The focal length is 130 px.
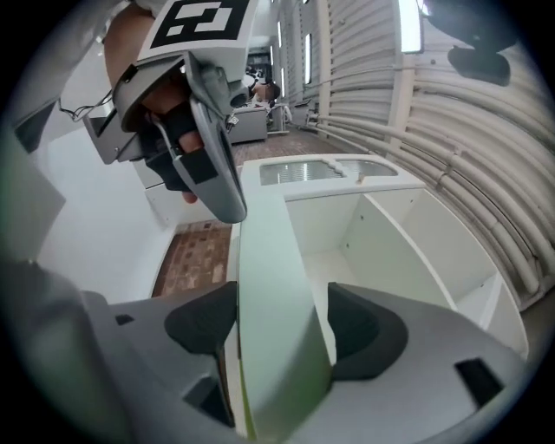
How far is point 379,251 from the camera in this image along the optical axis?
0.878 feet

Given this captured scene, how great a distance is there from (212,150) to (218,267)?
55.3 centimetres

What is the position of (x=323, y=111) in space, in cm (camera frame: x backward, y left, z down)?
(-226.4, -94.4, -235.9)

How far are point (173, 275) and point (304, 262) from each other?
590mm

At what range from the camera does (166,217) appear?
57.5 cm

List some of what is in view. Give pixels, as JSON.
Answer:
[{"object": "board", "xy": [272, 285]}]

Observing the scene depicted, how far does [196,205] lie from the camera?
0.57m

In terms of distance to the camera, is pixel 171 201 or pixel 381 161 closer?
pixel 381 161

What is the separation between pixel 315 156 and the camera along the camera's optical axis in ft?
1.62

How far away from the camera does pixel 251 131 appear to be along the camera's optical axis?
2063mm

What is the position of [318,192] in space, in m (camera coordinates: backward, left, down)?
(-0.287, -0.088, -0.064)

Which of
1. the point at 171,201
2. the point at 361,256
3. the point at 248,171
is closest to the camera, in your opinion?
the point at 361,256

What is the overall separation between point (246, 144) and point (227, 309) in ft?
8.79

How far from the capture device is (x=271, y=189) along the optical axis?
0.30m

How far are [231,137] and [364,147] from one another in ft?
6.98

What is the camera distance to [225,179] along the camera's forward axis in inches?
3.59

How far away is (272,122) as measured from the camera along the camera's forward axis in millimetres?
2646

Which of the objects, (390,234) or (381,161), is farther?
(381,161)
